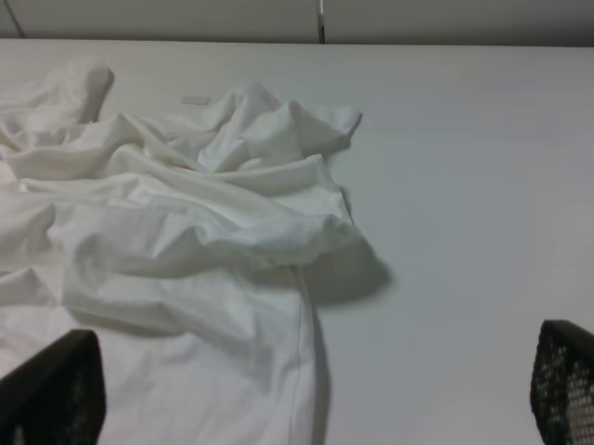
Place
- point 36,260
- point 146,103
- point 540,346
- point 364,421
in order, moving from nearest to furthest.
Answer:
1. point 540,346
2. point 364,421
3. point 36,260
4. point 146,103

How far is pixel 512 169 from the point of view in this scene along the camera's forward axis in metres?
0.51

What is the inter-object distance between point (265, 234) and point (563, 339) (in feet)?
1.00

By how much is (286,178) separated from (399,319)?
17.7cm

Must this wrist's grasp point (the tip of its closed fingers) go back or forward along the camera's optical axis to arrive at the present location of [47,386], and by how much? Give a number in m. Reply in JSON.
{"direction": "back", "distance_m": 0.023}

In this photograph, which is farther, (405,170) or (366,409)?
(405,170)

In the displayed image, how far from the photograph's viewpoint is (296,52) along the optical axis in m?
0.68

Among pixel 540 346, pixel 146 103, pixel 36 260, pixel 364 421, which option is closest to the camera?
pixel 540 346

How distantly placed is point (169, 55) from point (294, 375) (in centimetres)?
46.6

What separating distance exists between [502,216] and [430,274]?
91 millimetres

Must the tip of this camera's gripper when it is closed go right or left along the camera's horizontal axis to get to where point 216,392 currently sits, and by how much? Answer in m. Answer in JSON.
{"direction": "left", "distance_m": 0.059}

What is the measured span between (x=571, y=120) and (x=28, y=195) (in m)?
0.52

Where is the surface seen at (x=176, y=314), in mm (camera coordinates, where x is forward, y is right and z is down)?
(413, -87, 65)

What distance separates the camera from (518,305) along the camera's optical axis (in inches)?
16.31

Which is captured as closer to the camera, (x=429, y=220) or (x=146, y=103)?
(x=429, y=220)

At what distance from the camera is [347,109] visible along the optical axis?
58.9 centimetres

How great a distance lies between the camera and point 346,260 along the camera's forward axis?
0.45m

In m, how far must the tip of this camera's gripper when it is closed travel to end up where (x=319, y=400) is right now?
0.27

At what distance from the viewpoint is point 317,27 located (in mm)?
687

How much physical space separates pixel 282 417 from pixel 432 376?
10.5 cm

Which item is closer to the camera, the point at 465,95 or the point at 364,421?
the point at 364,421

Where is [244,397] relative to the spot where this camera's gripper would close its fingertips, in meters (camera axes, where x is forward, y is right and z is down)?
(0.263, -0.039, 0.086)

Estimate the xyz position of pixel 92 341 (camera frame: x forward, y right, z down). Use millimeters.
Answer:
(115, -41, 24)

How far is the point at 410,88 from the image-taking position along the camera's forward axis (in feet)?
2.00

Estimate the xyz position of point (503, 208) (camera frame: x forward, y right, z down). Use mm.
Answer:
(480, 178, -15)

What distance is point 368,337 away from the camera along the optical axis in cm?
40.5

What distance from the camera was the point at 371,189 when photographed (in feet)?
1.66
